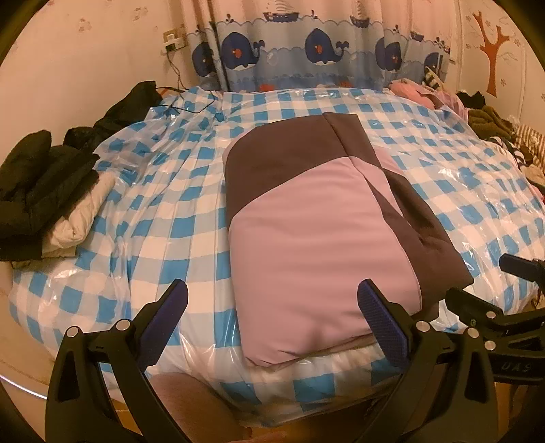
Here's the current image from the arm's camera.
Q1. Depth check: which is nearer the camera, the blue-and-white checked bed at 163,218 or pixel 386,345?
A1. Pixel 386,345

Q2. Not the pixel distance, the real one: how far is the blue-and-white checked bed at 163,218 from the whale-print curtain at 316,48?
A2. ~1.131m

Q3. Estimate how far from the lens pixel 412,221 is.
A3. ~0.229m

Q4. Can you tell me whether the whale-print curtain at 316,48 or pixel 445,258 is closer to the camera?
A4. Pixel 445,258

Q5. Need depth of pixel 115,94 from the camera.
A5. ~0.781m

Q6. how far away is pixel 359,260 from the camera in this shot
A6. ~0.175m

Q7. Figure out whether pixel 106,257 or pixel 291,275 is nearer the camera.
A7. Pixel 291,275

